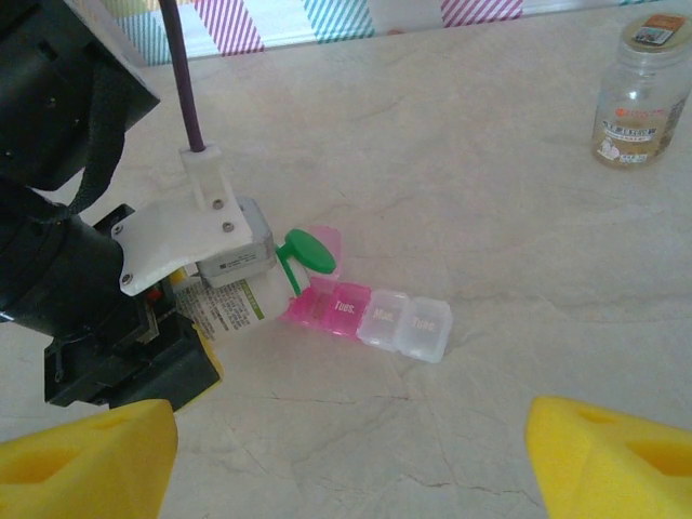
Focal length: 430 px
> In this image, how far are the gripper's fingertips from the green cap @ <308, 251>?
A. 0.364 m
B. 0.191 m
B
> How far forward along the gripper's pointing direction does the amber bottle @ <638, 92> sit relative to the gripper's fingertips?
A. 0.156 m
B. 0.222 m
B
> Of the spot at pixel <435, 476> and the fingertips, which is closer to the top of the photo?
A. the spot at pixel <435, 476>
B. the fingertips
B
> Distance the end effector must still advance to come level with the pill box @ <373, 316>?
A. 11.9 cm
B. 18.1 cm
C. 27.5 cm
B
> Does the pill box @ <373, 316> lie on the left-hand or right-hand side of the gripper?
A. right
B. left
A
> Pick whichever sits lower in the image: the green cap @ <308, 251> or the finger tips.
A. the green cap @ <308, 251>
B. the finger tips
B
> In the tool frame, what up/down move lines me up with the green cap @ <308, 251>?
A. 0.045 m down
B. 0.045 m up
A
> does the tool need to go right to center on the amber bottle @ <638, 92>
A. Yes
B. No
A
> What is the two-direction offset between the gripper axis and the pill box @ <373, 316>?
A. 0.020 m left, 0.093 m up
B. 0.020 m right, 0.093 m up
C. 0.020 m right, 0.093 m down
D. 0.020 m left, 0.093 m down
C
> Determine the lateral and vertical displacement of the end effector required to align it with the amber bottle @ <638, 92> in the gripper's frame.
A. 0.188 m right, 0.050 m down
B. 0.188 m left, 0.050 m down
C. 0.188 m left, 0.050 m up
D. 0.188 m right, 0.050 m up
D
